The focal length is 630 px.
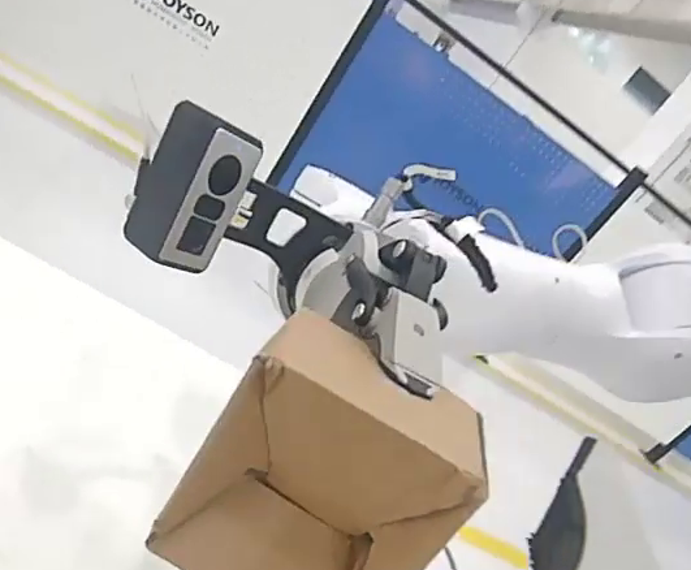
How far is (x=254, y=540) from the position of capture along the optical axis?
19.7cm

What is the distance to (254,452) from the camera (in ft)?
0.61

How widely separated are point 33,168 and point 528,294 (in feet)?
7.24

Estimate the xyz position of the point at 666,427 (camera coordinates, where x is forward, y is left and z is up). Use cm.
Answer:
(399.1, -197.3, -87.4)

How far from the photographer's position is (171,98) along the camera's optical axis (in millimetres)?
2909

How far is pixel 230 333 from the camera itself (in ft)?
6.88

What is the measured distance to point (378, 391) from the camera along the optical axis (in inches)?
7.82

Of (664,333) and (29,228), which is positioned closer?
(664,333)

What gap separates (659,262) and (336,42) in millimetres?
2608

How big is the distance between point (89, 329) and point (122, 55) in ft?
8.51

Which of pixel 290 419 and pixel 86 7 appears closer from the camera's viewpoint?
pixel 290 419

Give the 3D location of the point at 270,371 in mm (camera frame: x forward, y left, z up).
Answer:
(176, 21, -24)

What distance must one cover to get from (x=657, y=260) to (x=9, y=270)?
0.53 meters

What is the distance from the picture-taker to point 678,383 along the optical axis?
477 mm

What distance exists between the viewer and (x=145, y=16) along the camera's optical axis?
108.63 inches

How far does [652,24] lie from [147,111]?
4.82m

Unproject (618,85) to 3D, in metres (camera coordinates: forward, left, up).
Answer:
(6.167, -2.358, 1.704)

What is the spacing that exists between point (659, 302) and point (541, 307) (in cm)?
9.9

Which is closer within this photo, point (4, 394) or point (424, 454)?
point (424, 454)

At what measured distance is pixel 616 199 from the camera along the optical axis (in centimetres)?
329.0

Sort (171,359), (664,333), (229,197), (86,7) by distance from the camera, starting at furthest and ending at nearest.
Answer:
(86,7) > (171,359) > (664,333) > (229,197)

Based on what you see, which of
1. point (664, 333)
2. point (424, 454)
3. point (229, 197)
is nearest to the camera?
point (424, 454)

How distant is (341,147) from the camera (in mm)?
3073
